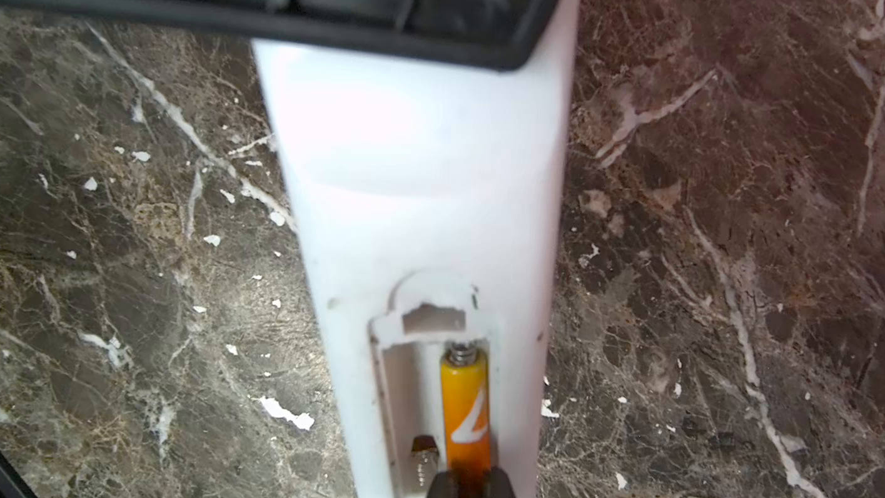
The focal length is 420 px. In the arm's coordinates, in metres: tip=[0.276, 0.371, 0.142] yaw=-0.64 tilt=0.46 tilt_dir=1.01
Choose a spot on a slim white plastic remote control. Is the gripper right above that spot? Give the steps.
Slim white plastic remote control: pixel (423, 189)
Going straight down, the gripper lands at: (470, 351)
Offset right in the image ≈ -0.004 m
Offset up in the image ≈ 0.059 m
Image right, in the arm's axes = (cos(yaw), sin(yaw)) = (cos(-0.64), sin(-0.64)) = (0.802, -0.597)
Image up, in the arm's axes = (-sin(yaw), cos(yaw)) = (0.597, 0.802)
Move = offset right × image right + offset up × image up = -0.004 × (0.802, -0.597) + 0.059 × (0.597, 0.802) = (0.032, 0.050) m
Goal = tip + move = (0.276, 0.371) + (0.032, 0.050) = (0.308, 0.421) m
Distance to move = √(0.032² + 0.050²) = 0.059 m
Lined up (within 0.02 m)? 0.059 ≥ 0.02, so no
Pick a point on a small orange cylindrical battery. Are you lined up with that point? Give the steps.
Small orange cylindrical battery: pixel (465, 416)
Going straight down, the gripper lands at: (470, 351)
Offset right in the image ≈ 0.001 m
Offset up in the image ≈ 0.020 m, after correcting for the viewing angle (in raw pixels, the point is below the landing spot)
Image right, in the arm's axes = (cos(yaw), sin(yaw)) = (cos(-0.64), sin(-0.64)) = (0.802, -0.597)
Image up, in the arm's axes = (-sin(yaw), cos(yaw)) = (0.597, 0.802)
Move = offset right × image right + offset up × image up = 0.001 × (0.802, -0.597) + 0.020 × (0.597, 0.802) = (0.013, 0.015) m
Goal = tip + move = (0.276, 0.371) + (0.013, 0.015) = (0.289, 0.386) m
Distance to move = √(0.013² + 0.015²) = 0.01985 m
Lined up (within 0.02 m)? 0.01985 < 0.02, so yes
